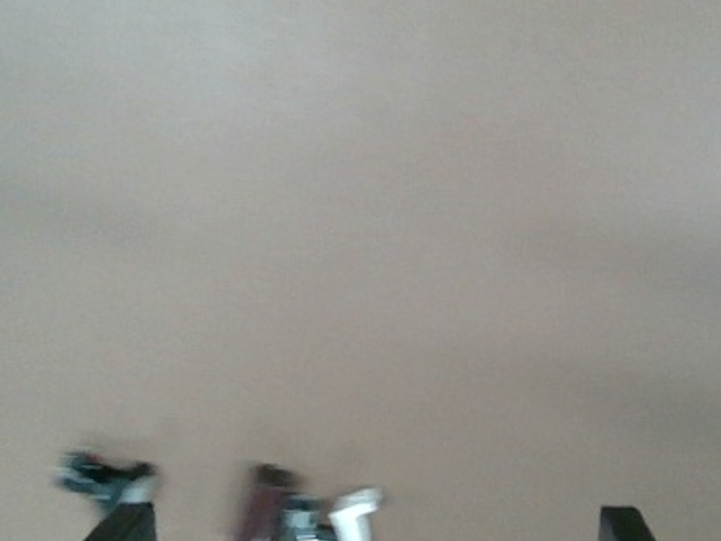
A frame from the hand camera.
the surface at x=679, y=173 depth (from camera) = 485 mm
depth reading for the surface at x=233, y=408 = 557 mm
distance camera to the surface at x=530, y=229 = 505 mm
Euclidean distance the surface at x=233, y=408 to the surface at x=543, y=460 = 228 mm
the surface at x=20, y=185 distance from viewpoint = 548 mm
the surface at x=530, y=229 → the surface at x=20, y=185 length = 358 mm
